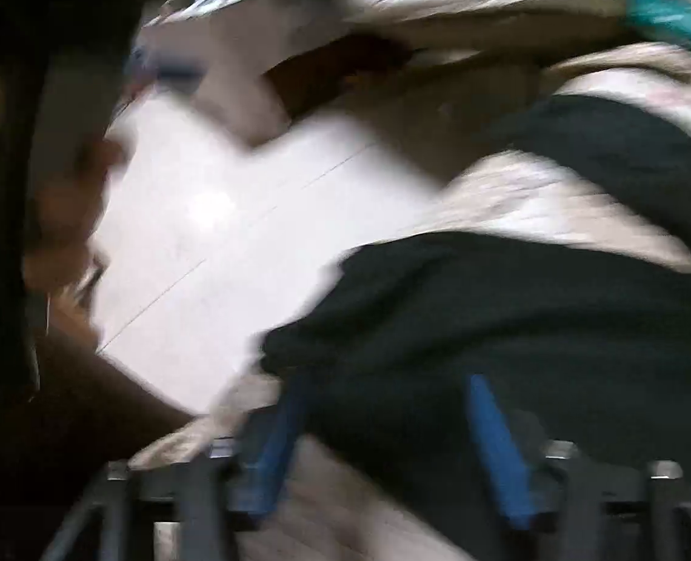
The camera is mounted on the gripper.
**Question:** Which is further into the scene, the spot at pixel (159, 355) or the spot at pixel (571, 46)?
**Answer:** the spot at pixel (159, 355)

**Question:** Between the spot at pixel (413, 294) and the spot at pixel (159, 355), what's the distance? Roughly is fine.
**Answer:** 26 inches

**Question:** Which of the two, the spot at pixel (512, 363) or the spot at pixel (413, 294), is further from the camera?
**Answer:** the spot at pixel (413, 294)

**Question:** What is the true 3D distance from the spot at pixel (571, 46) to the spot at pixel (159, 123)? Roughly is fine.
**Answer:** 65 inches

